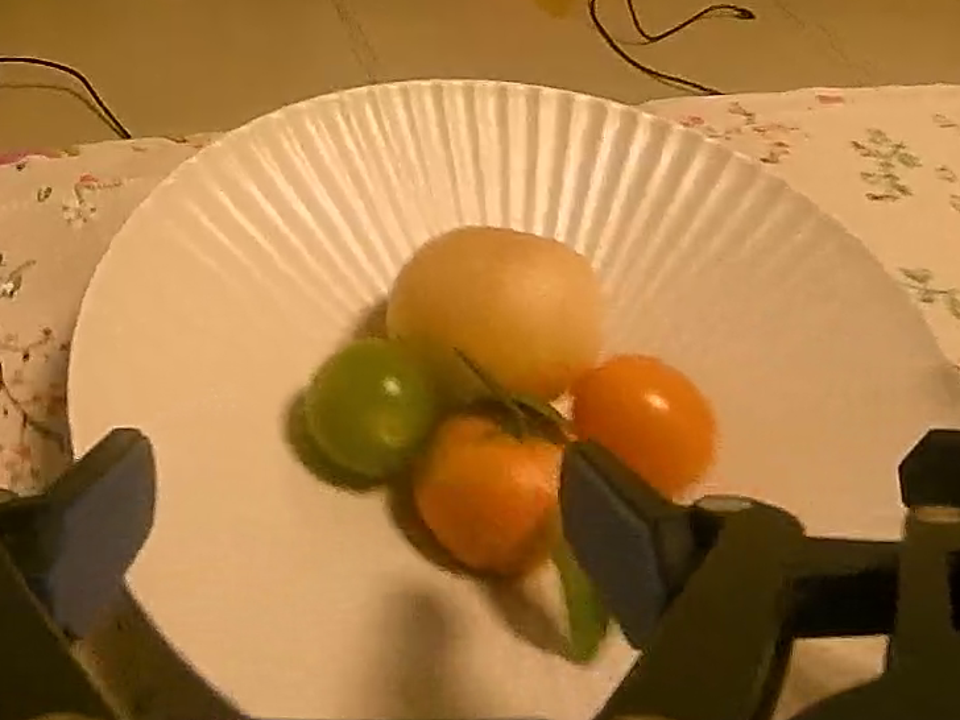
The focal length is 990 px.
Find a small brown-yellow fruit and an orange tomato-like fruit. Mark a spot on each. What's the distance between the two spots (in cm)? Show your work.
Small brown-yellow fruit: pixel (508, 300), depth ≈ 21.4 cm
Orange tomato-like fruit: pixel (633, 406), depth ≈ 21.1 cm
Difference across the image ≈ 3.7 cm
Depth difference = 21.4 - 21.1 = 0.3 cm
Total distance = sqrt(difference across the image^2 + depth difference^2) = sqrt(3.7^2 + 0.3^2) = 3.7 cm
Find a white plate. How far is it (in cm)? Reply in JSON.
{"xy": [289, 584], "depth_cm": 18.1}
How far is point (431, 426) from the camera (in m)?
0.209
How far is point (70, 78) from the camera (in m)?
0.936
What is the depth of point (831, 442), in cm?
22.0
